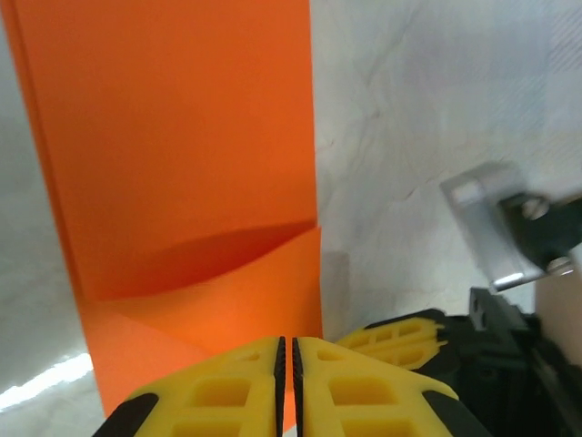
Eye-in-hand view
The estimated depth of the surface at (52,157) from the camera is 0.09 metres.
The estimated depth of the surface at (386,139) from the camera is 0.19 metres.
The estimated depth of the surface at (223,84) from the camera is 0.12 metres.
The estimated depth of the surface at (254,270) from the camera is 0.14 metres.
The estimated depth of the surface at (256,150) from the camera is 0.13 metres.
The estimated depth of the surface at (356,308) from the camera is 0.19 metres.
